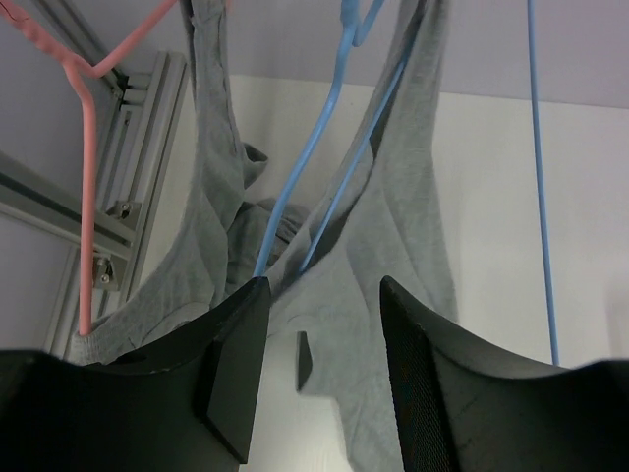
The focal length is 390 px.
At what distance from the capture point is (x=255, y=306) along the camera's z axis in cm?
12.1

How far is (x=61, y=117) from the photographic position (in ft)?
1.722

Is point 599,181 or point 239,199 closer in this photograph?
point 239,199

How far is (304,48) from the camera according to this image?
0.547 metres

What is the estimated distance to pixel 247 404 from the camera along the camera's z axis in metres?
0.109

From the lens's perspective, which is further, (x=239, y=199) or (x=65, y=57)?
(x=239, y=199)

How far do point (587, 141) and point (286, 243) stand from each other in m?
0.490

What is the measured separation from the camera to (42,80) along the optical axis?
0.488 m

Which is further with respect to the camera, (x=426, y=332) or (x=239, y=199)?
(x=239, y=199)

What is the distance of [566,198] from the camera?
559mm

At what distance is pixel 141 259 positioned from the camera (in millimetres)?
522

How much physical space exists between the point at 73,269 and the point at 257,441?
33.9 cm

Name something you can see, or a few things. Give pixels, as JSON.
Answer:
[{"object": "hanger", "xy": [339, 84]}]

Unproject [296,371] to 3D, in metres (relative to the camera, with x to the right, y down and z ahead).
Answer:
(-0.030, 0.172, 0.490)

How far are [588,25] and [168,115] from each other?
56.6 cm

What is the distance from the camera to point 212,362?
0.258 ft

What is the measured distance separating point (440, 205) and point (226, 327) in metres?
0.507

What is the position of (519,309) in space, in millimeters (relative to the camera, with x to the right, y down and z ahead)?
(270, 98, 516)
